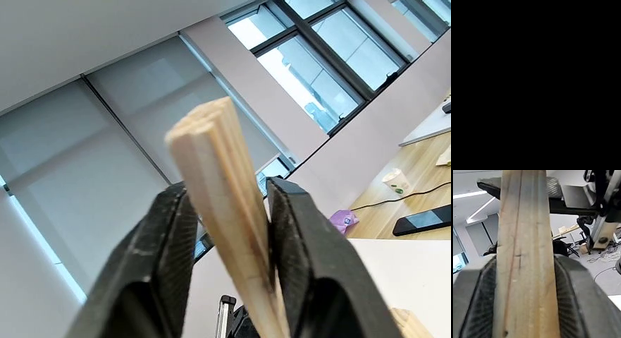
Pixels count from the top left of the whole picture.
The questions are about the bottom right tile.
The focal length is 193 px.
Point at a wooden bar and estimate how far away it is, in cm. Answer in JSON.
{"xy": [525, 200], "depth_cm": 10.8}
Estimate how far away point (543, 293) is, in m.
0.08
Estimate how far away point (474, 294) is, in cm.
6.5
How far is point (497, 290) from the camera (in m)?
0.08
